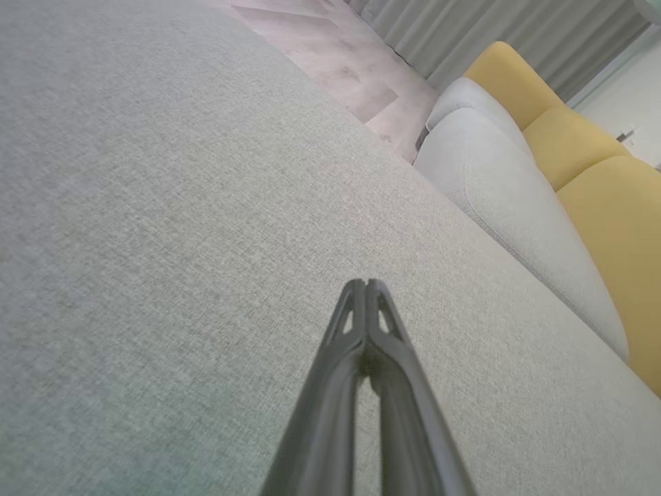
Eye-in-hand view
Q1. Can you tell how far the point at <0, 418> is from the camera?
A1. It's 10.0 cm away.

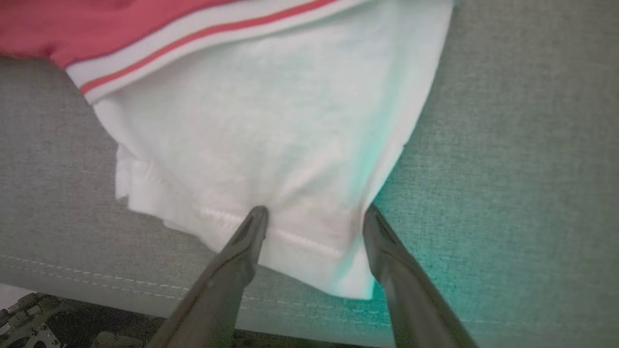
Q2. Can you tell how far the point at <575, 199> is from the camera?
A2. It's 8.8 cm away.

